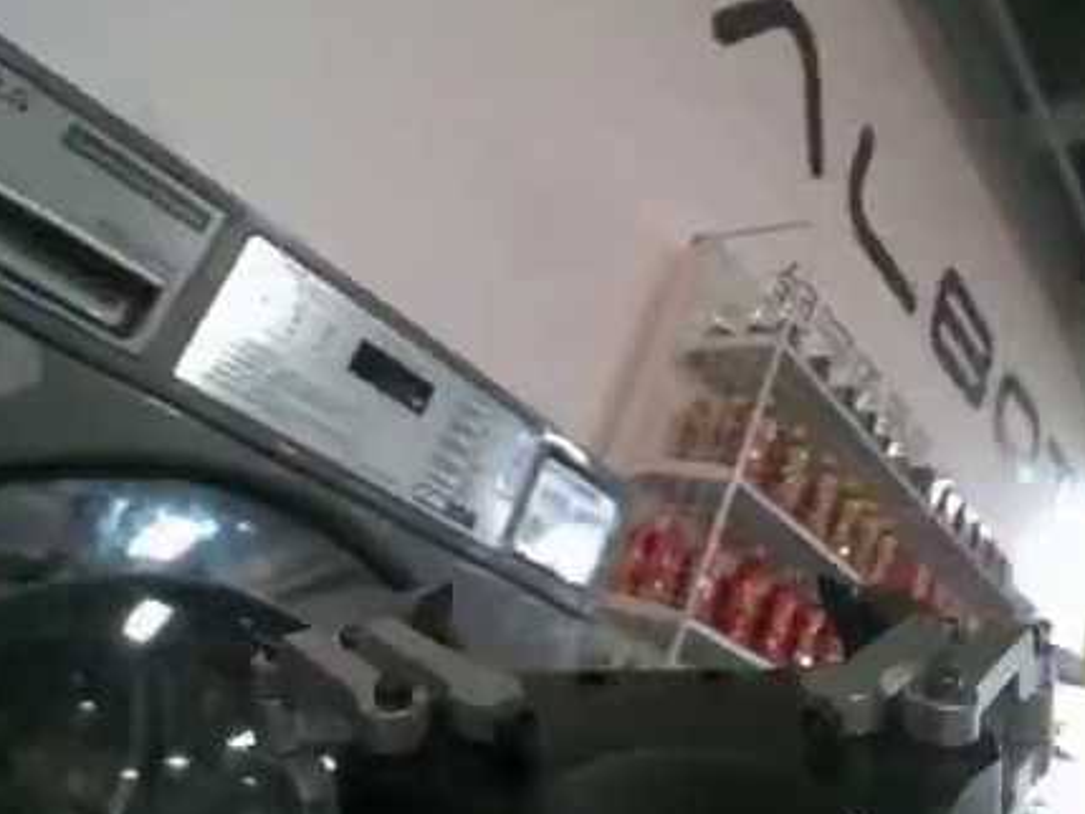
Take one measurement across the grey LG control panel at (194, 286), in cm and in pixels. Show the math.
Real span ~ 13.2 cm
Edges: (137, 383), (243, 206)
Apparent span = sqrt((243 - 137)**2 + (383 - 206)**2) = 206 px
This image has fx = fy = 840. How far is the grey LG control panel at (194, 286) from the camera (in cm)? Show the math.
Distance from the camera = focal length * real span / apparent span = 840 * 13.2 / 206 = 53.8 cm
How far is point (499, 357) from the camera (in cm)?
183.6
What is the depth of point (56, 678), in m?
0.509
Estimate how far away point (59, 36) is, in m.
1.231
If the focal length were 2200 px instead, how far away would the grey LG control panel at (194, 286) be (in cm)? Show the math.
Distance from the camera = focal length * real span / apparent span = 2200 * 13.2 / 206 = 141.0 cm
